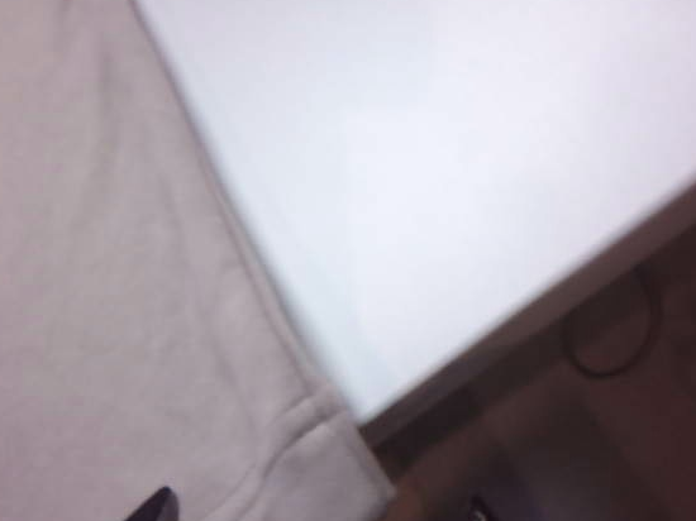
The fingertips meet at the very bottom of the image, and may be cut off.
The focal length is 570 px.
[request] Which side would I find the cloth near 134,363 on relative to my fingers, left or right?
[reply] Compared with the jaws, the cloth near 134,363 is off to the left.
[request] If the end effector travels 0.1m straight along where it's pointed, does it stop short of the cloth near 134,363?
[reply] Nope
